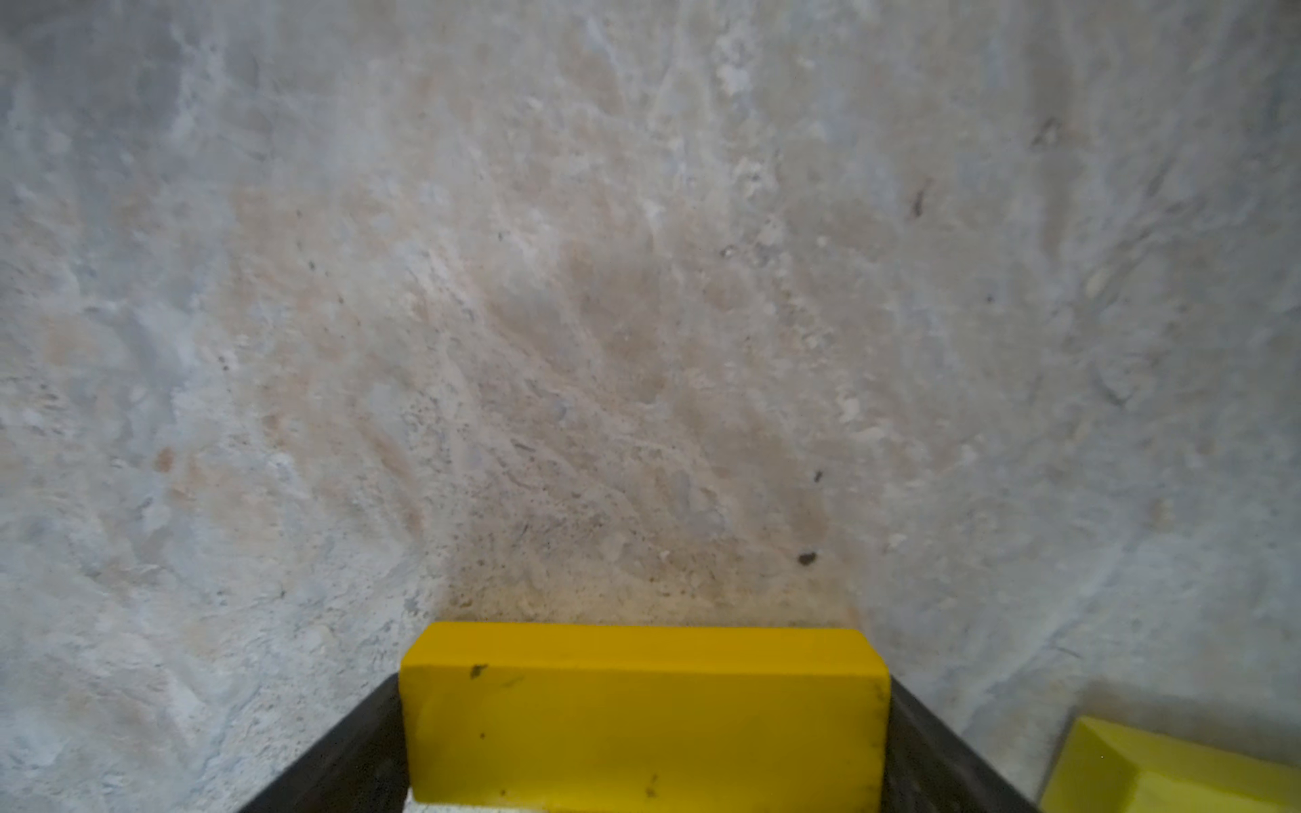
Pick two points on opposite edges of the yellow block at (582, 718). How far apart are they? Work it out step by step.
True size ≈ 8.8 cm
Opposite edges: (404, 715), (885, 724)
Apparent size = sqrt((885 - 404)^2 + (724 - 715)^2) = 481 px
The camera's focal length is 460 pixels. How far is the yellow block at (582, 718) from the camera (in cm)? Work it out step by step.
Distance = focal length * true size / apparent size = 460 * 8.8 / 481 = 8.4 cm
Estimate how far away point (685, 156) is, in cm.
8.3
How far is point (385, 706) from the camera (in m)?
0.083
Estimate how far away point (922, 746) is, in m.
0.072
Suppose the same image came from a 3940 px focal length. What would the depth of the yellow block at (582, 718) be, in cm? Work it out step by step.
Distance = focal length * true size / apparent size = 3940 * 8.8 / 481 = 72.1 cm
